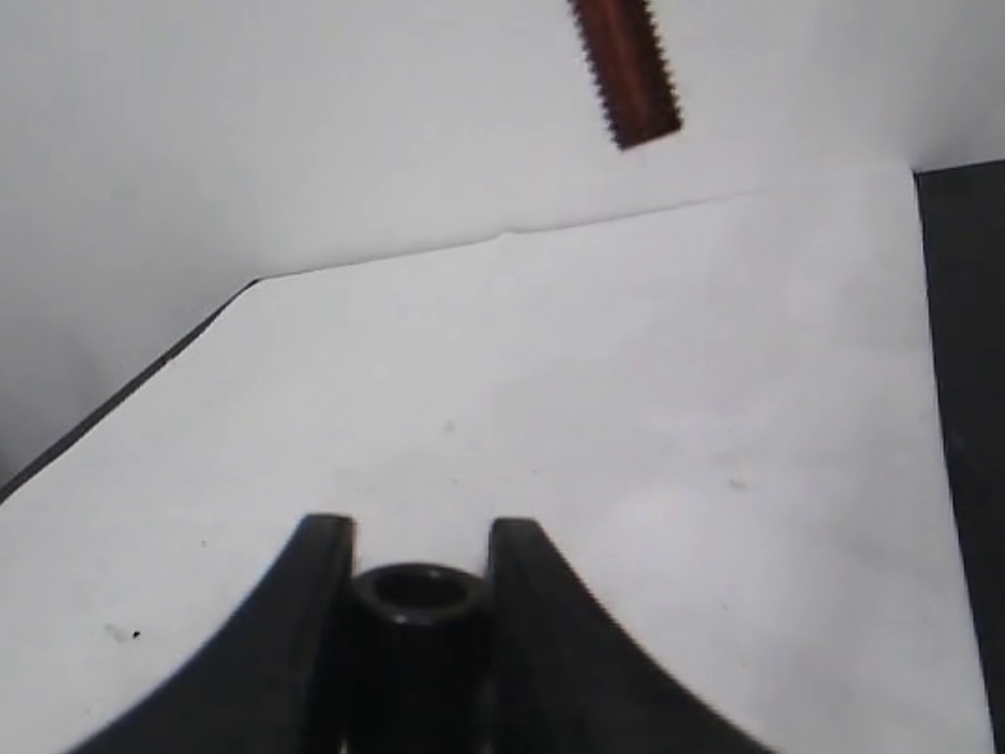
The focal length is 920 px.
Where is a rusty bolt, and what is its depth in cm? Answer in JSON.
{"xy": [618, 34], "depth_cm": 11.4}
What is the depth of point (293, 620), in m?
0.088
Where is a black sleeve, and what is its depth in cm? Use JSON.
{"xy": [418, 628], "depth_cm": 10.1}
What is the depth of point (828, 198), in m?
0.662
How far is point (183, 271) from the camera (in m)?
1.007
